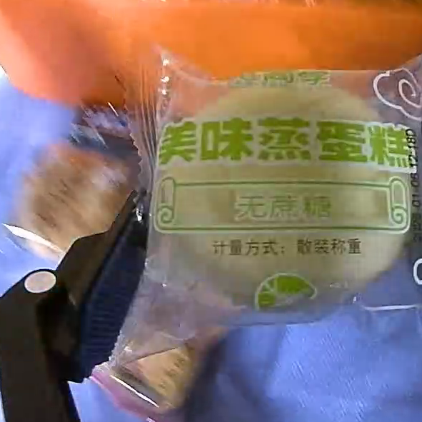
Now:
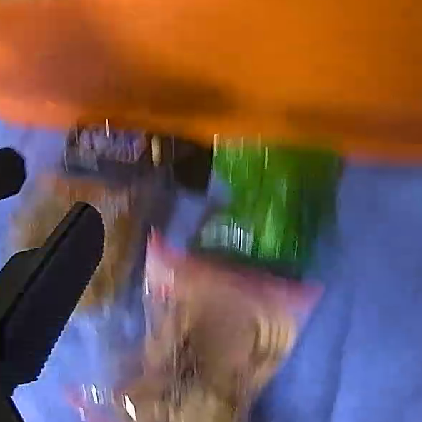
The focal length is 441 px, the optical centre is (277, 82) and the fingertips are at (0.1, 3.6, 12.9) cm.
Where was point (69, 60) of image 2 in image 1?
[82, 49]
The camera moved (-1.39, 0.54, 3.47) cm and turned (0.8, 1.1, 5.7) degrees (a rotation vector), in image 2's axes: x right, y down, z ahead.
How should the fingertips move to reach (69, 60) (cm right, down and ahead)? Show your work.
Same point in image 1: (82, 49)
Lens distortion: too large to triangulate
Depth by eye ≈ 21.0 cm
Right of the camera ≈ -10.8 cm
Down from the camera ≈ -1.1 cm
Offset = (right, down, depth) - fingertips = (-10.8, -1.1, 21.0) - (0.1, 3.6, 12.9) = (-10.9, -4.7, 8.1) cm
Between the fingers? no
